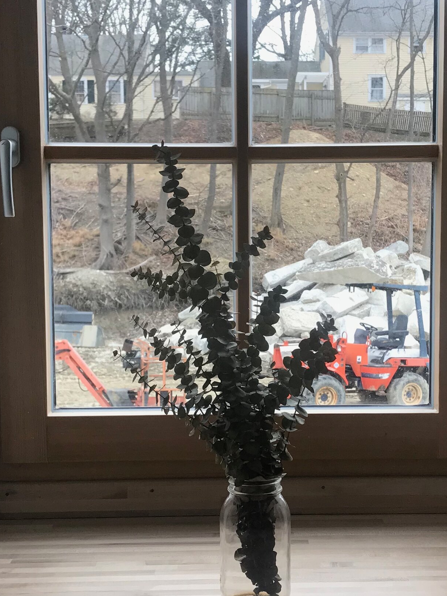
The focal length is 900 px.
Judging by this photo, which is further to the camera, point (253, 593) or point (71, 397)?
point (71, 397)

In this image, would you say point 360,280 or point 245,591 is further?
point 360,280

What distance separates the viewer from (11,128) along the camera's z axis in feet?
4.94

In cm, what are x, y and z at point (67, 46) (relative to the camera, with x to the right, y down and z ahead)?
(-26, -42, 154)

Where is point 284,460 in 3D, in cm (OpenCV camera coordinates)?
(10, 25, 141)

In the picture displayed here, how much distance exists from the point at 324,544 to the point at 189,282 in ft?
1.55

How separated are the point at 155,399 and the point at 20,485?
274 mm

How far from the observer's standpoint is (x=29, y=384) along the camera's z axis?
155cm

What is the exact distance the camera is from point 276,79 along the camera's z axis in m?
1.55

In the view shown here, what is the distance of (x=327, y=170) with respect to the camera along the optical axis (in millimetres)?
1557

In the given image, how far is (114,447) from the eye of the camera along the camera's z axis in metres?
1.55

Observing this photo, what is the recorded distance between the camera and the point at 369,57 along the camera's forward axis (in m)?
1.55

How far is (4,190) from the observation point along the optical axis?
1.47 meters

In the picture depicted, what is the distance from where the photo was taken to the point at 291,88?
5.08ft

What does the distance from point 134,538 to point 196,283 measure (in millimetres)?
487

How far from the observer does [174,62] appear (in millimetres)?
1548

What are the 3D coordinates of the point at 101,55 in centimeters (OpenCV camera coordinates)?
(-21, -41, 155)

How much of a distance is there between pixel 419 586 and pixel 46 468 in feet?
2.19

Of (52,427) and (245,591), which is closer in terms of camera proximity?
(245,591)

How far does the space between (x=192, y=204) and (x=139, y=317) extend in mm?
215

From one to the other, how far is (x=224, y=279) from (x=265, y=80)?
15.5 inches
